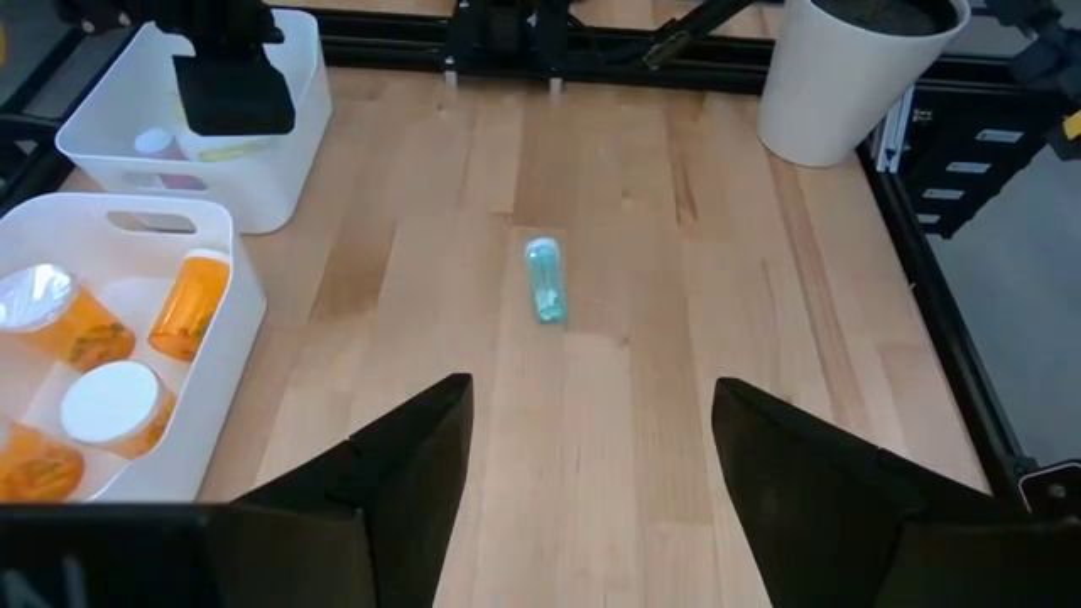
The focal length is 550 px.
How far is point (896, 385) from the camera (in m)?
0.39
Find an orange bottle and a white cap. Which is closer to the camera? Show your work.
Orange bottle: pixel (54, 313), depth ≈ 31.5 cm
White cap: pixel (110, 399), depth ≈ 28.6 cm
Comparison: 28.6 < 31.5
Answer: white cap
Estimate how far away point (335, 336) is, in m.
0.39
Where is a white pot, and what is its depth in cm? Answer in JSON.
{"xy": [847, 68], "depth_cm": 42.7}
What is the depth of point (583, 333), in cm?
40.4
